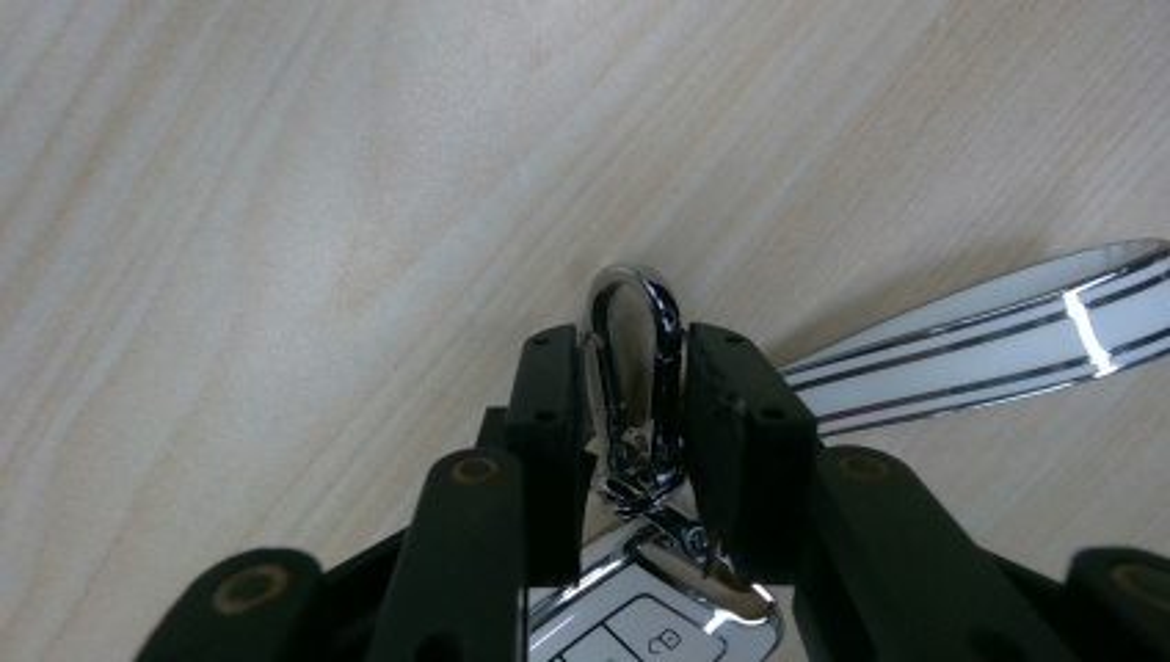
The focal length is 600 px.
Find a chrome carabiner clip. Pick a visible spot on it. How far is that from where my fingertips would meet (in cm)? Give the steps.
Where the fingertips would meet: at (636, 370), depth ≈ 11.4 cm
Chrome carabiner clip: at (644, 459), depth ≈ 9.5 cm
Ahead = object depth − fingertip depth = 9.5 − 11.4 = -1.9 cm
Right of the fingertips ≈ 0.0 cm
Down from the fingertips ≈ 1.3 cm
Total distance = √(ahead² + right² + down²) = √((-1.9)² + 0.0² + 1.3²) = 2.3 cm
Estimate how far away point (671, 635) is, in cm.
8.9
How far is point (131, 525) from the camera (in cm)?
11.9
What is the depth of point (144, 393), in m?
0.11
